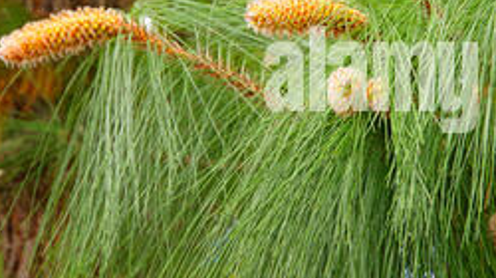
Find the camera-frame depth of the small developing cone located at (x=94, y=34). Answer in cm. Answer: about 81 cm
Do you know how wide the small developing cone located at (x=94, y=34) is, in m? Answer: about 0.02 m
